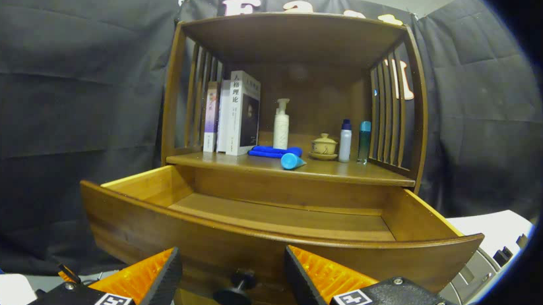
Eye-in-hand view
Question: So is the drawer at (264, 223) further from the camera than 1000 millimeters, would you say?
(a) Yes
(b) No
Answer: b

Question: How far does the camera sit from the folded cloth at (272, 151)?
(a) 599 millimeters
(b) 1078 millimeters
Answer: a

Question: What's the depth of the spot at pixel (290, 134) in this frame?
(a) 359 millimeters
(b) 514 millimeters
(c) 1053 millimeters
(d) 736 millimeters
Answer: d

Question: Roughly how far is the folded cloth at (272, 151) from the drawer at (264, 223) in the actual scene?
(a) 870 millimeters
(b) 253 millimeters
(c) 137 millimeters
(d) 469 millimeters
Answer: b

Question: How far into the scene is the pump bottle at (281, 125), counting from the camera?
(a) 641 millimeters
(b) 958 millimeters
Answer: a

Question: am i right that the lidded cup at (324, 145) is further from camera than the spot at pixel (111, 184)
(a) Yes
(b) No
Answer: a

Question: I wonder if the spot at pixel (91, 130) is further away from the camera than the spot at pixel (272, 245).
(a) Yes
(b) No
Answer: a

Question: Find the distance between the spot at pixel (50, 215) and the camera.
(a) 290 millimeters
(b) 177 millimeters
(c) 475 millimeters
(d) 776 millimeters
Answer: c

